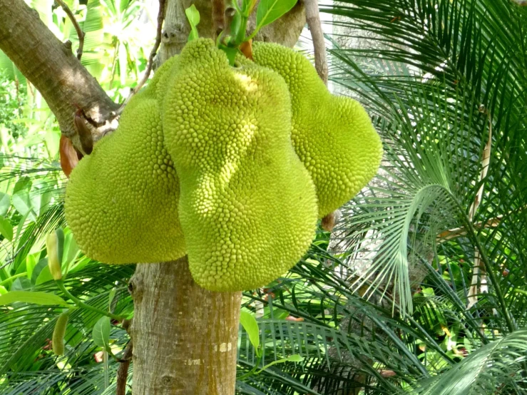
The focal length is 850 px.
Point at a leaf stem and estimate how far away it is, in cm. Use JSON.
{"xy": [487, 267], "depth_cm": 244.4}
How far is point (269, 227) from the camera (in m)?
1.25
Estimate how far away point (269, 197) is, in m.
1.26
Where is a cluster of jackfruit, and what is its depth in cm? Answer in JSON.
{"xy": [222, 167], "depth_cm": 126.6}
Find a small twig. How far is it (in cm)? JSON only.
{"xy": [84, 304], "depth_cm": 149.6}
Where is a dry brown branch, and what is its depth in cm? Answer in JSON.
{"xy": [473, 208], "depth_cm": 229.9}
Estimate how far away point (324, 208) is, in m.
1.38
